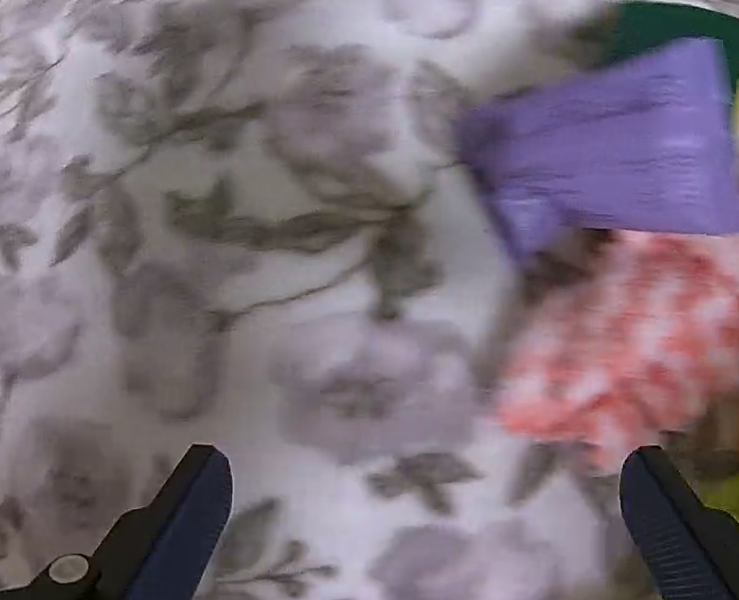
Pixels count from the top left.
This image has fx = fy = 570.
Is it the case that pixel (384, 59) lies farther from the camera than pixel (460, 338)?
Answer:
Yep.
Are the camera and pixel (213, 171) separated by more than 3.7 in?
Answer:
Yep.
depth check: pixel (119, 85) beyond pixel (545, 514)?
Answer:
Yep.
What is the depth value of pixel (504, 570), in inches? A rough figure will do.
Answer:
7 in.
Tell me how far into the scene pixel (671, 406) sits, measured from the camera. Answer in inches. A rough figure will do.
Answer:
7 in.
